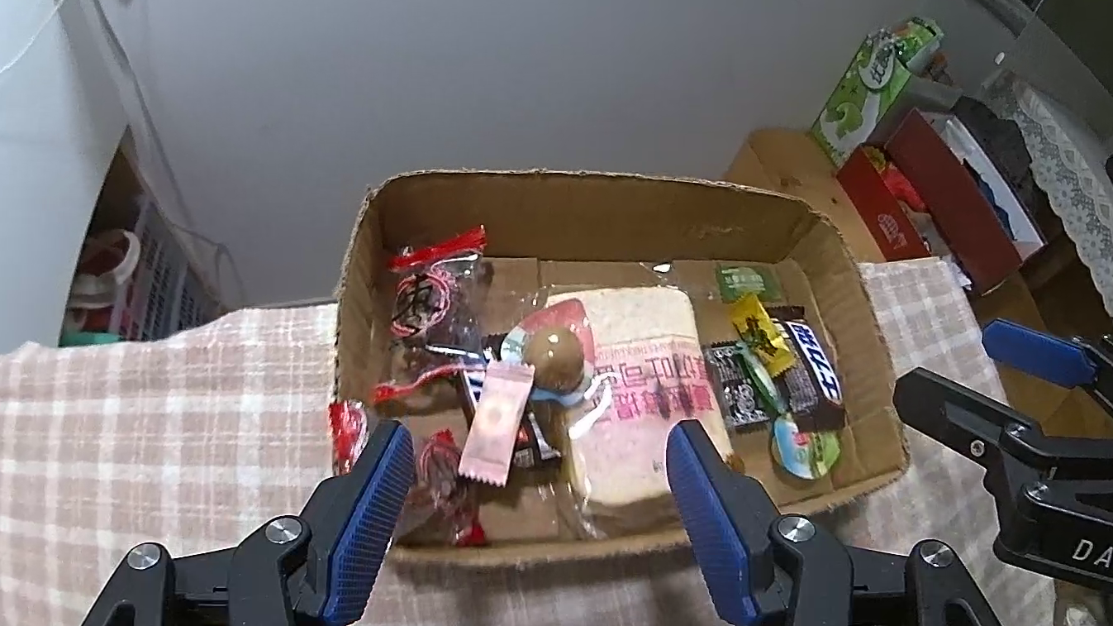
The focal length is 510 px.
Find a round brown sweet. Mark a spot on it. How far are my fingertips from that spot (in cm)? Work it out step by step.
Where the fingertips would meet: pixel (539, 430), depth ≈ 13.1 cm
Round brown sweet: pixel (551, 350), depth ≈ 20.7 cm
Forward = object depth − fingertip depth = 20.7 − 13.1 = 7.6 cm
Right of the fingertips ≈ 0.5 cm
Down from the fingertips ≈ -1.3 cm
Total distance = √(forward² + right² + down²) = √(7.6² + 0.5² + (-1.3)²) = 7.7 cm
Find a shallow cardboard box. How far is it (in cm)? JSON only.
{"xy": [560, 231], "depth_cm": 27.4}
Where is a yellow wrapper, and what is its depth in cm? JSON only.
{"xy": [753, 324], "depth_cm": 26.3}
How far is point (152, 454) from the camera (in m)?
0.202
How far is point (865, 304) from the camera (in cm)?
23.8
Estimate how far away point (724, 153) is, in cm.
84.7
